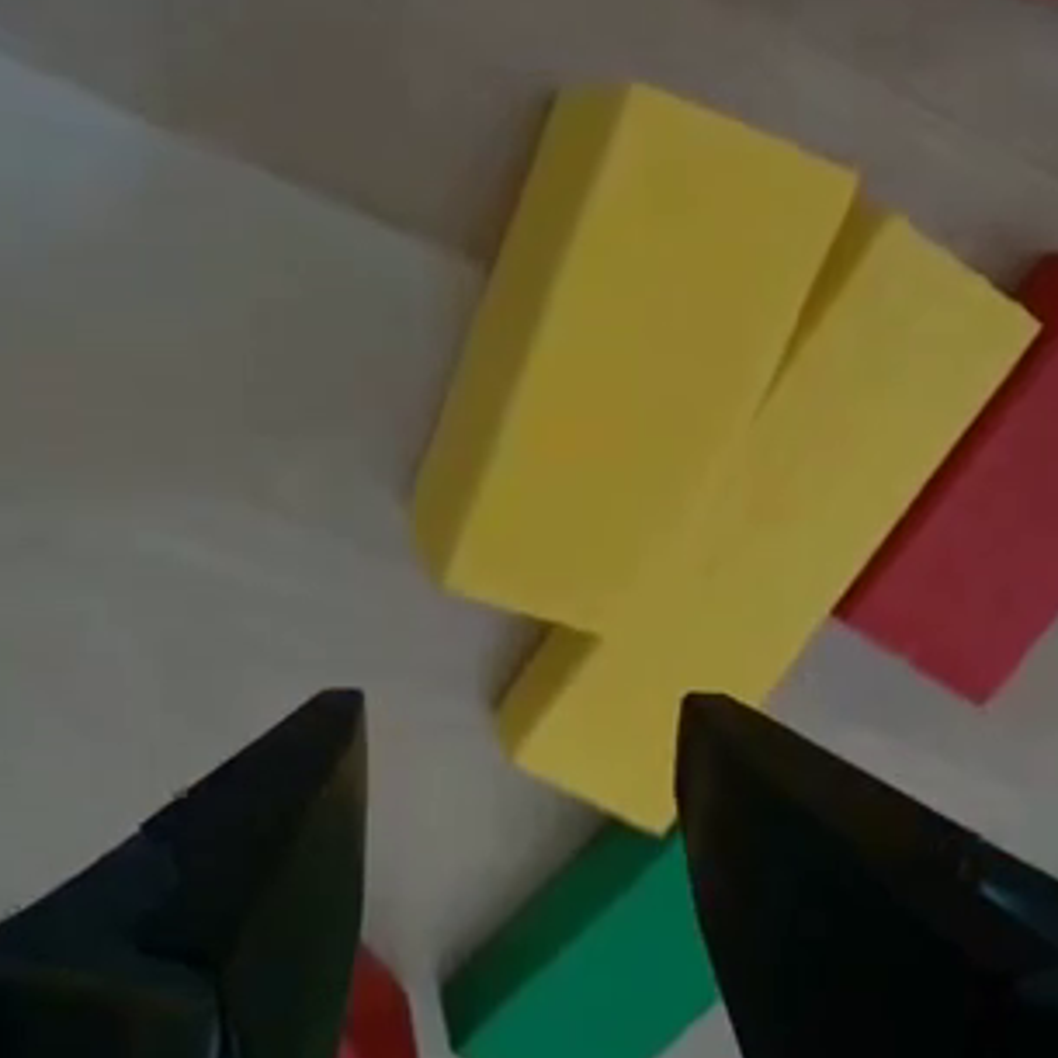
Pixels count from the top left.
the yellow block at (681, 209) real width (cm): 3.5
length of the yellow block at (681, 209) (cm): 5.9
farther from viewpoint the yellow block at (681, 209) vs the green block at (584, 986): green block
